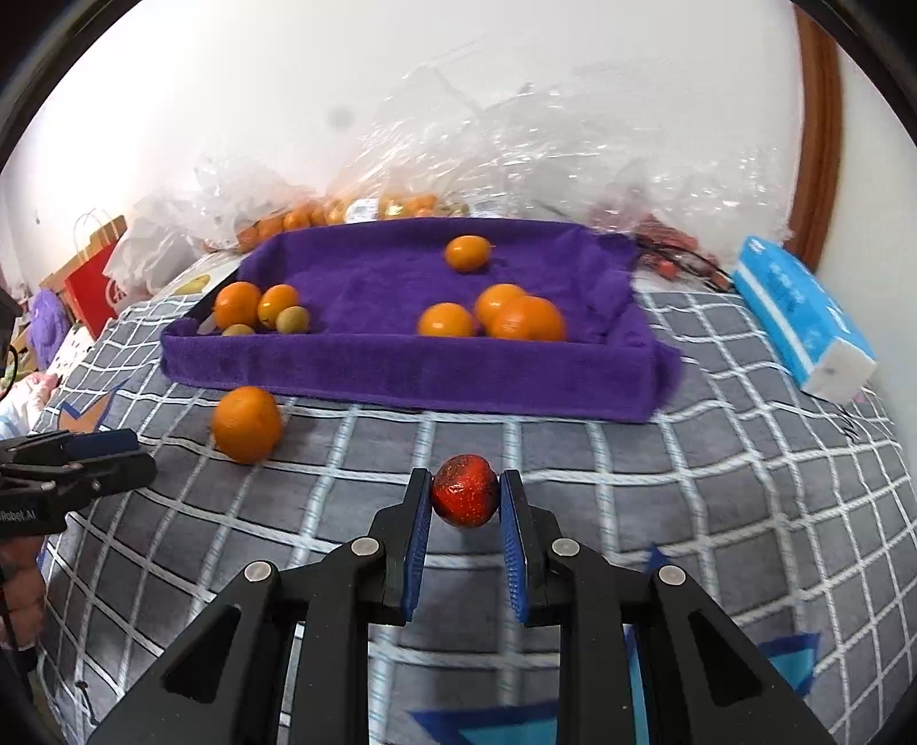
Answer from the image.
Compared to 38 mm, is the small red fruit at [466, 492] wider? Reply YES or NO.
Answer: NO
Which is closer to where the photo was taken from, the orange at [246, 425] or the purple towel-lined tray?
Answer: the orange
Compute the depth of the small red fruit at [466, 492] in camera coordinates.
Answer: 104 mm
